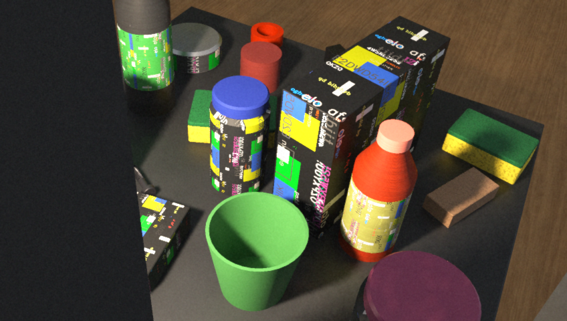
Relative to the camera, the jar located at (x=239, y=134) sits at a depth of 55 centimeters.
Judging by eye, the box located at (x=460, y=196) is 62 centimeters from the camera.
The distance from the camera to the can located at (x=195, y=48) comes out to 77 centimeters.
The spot at (x=522, y=243) is at a depth of 145 centimeters.
Depth-wise, of the sponge located at (x=490, y=145) and the spot at (x=521, y=246), the nearer is the sponge located at (x=490, y=145).
The distance from the can located at (x=195, y=48) to the box located at (x=460, y=196) is 39 centimeters.
